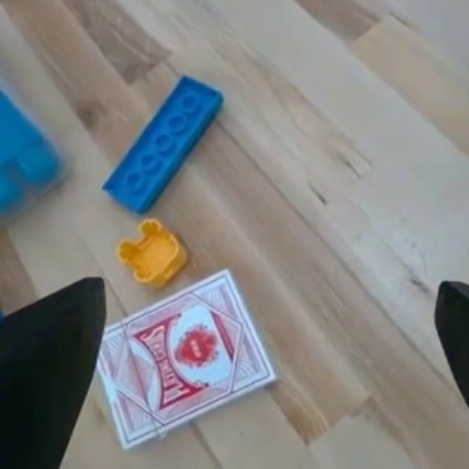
(1) Where is the pink-white card located with respect to the camera? Answer as x, y, z in metres, with axes x right, y up, z forward.
Solution: (-0.023, -0.080, 0.269)
